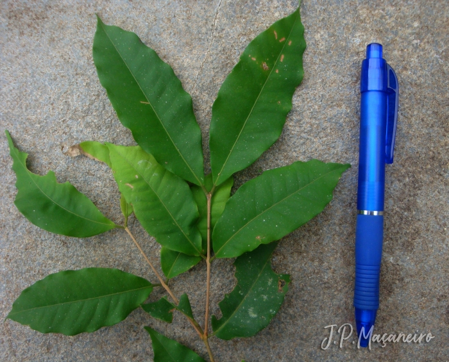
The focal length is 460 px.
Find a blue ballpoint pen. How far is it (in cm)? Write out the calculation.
Position in the image: (372, 181)
Opposite edges: (364, 345), (380, 45)
Size in the image = √((380 - 364)² + (345 - 45)²) = 300 px
Real size ≈ 14.1 cm
Distance = focal length · real size / size in the image = 460 · 14.1 / 300 = 21.6 cm
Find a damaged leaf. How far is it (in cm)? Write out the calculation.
Position in the image: (256, 97)
Opposite edges: (215, 183), (299, 9)
Size in the image = √((299 - 215)² + (183 - 9)²) = 193 px
Real size ≈ 9.0 cm
Distance = focal length · real size / size in the image = 460 · 9.0 / 193 = 21.5 cm
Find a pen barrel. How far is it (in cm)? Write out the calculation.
Position in the image: (372, 150)
Opposite edges: (370, 209), (374, 90)
Size in the image = √((374 - 370)² + (209 - 90)²) = 119 px
Real size ≈ 5.6 cm
Distance = focal length · real size / size in the image = 460 · 5.6 / 119 = 21.6 cm
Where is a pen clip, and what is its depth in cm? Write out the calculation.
Position in the image: (391, 114)
Opposite edges: (390, 163), (392, 69)
Size in the image = √((392 - 390)² + (163 - 69)²) = 94 px
Real size ≈ 4.5 cm
Distance = focal length · real size / size in the image = 460 · 4.5 / 94 = 22.0 cm
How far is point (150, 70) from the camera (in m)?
0.212
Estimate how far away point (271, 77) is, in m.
0.213
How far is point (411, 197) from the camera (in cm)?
22.2
